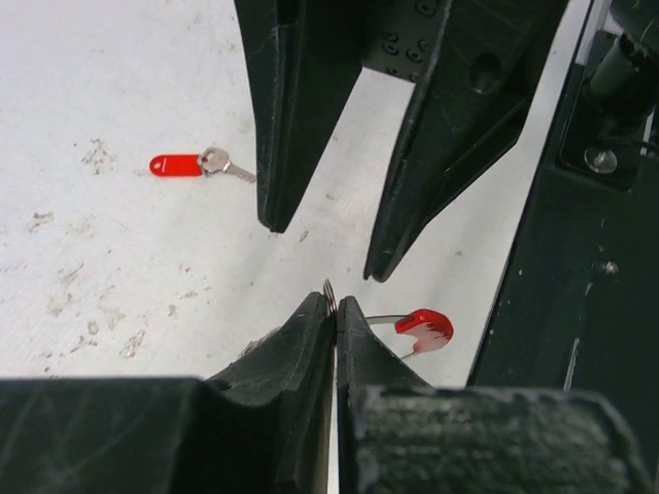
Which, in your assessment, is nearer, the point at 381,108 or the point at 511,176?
the point at 511,176

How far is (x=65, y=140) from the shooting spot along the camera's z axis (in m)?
0.39

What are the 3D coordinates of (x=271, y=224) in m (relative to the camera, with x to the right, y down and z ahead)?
(-0.022, -0.008, 0.170)

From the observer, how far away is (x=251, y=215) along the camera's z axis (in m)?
0.37

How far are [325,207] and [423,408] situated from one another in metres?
0.34

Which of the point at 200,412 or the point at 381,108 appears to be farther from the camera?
the point at 381,108

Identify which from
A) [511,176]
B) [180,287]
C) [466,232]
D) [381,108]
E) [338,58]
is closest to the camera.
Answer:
[338,58]

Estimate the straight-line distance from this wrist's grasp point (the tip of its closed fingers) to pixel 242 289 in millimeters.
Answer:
201

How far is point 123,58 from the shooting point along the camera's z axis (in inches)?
17.25

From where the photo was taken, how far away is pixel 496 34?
0.339 feet

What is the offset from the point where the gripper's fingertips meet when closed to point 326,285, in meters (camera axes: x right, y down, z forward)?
(-0.003, 0.008, 0.159)

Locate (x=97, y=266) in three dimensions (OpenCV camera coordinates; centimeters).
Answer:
(-17.6, 1.5, 34.4)

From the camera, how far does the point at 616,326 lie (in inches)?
13.04

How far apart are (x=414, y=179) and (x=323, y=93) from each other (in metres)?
0.05

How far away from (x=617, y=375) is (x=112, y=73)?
50.3 centimetres

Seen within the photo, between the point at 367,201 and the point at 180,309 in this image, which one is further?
the point at 367,201

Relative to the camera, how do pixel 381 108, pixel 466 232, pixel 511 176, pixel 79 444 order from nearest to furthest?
1. pixel 79 444
2. pixel 466 232
3. pixel 511 176
4. pixel 381 108

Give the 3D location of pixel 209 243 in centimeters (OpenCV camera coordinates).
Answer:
(-9.4, -0.3, 35.4)

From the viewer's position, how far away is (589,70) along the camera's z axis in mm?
441

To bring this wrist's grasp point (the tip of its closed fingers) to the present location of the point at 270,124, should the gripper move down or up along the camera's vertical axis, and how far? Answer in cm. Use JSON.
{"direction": "up", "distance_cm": 5.9}

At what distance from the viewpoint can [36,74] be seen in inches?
16.73

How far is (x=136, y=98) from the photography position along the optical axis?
41.7cm

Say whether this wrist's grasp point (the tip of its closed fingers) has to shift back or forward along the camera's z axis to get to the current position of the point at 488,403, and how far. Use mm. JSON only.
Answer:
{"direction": "back", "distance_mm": 118}

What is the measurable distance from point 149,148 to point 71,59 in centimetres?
13.8

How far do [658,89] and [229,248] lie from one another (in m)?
0.39

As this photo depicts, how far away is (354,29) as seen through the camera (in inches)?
6.36

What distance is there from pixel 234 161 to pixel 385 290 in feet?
0.56
